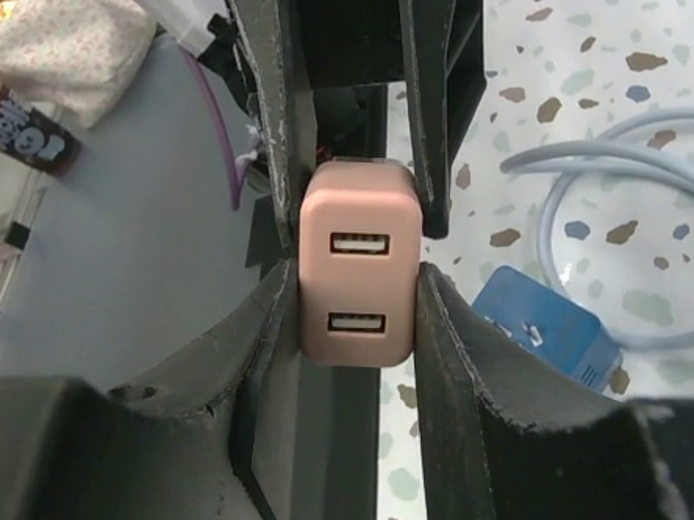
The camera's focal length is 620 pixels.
Query: If I want a cropped picture showing the adapter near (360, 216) without the plug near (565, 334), should I cut from the left or right side?
A: right B: left
Result: A: right
Query: Which way does the plug slide in the picture if it's pulled toward the adapter, left or right?
A: right B: left
Result: B: left
Query: Sweeping your gaze up the frame from its lower edge, which would you notice first, the adapter or the plug?
A: the adapter B: the plug
Result: B: the plug
